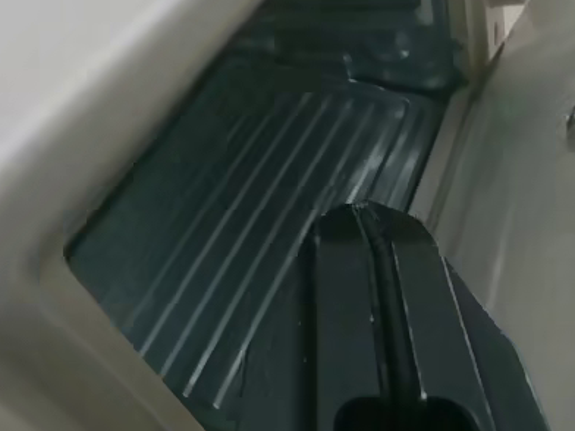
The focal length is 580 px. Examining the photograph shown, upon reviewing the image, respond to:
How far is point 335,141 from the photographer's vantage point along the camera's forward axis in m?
0.32

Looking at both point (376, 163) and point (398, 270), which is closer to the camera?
point (398, 270)

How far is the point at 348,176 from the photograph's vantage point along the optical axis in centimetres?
30.1

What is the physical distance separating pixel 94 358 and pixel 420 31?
0.27 metres

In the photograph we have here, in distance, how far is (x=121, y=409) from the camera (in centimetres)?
10.7

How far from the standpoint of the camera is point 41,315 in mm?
88

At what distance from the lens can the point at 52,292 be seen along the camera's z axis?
8.8cm

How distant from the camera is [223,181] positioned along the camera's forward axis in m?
0.32

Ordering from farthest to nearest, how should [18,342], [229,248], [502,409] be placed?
[229,248] > [18,342] > [502,409]

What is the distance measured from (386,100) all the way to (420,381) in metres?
0.29

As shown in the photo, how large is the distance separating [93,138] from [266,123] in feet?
0.85

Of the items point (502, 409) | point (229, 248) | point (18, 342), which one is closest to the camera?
point (502, 409)

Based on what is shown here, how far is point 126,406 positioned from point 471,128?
0.24 meters

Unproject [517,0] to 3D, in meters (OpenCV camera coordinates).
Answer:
(0.113, -0.106, 0.274)

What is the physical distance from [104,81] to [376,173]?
0.22 meters

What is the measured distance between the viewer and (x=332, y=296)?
0.07 metres

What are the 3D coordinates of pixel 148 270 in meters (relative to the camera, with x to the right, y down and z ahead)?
(-0.065, 0.026, 0.279)

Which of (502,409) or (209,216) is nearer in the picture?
(502,409)

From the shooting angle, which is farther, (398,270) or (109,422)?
(109,422)

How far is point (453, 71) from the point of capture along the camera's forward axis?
31.7 centimetres

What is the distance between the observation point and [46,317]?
3.48 inches

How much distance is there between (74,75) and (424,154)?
0.24 m

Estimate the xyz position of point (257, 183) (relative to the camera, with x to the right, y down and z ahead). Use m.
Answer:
(-0.016, -0.017, 0.310)
